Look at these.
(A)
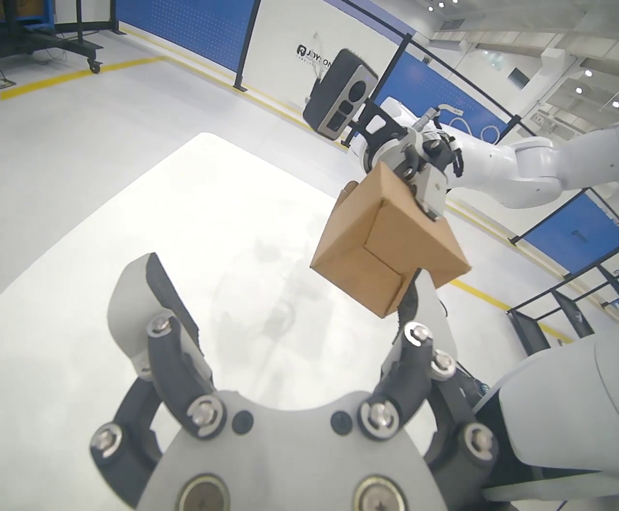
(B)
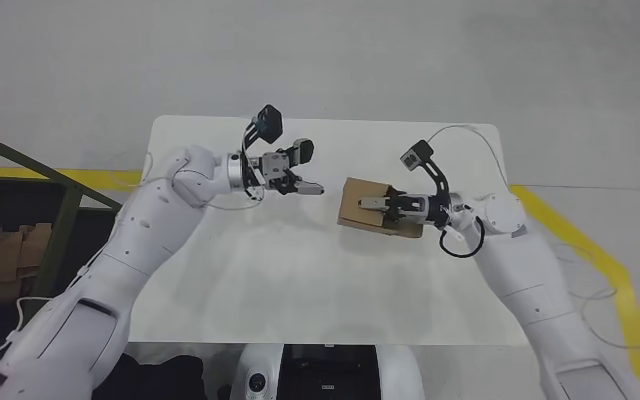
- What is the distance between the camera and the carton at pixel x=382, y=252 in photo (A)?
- 16 centimeters
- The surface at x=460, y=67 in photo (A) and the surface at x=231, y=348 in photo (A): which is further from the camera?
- the surface at x=460, y=67 in photo (A)
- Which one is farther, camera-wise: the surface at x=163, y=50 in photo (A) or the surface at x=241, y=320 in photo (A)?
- the surface at x=163, y=50 in photo (A)
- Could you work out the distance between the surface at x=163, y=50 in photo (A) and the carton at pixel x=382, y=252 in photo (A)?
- 377 centimeters
